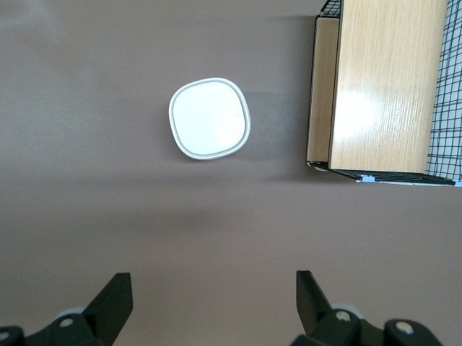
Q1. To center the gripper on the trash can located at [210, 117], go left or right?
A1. To bring the tool in line with the trash can located at [210, 117], nudge it left.

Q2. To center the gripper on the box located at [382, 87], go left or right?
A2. To bring the tool in line with the box located at [382, 87], nudge it right.

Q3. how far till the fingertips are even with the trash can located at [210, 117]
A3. For the fingertips to be even with the trash can located at [210, 117], the arm must advance 0.320 m.

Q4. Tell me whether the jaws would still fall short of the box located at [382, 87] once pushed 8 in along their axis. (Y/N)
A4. Y

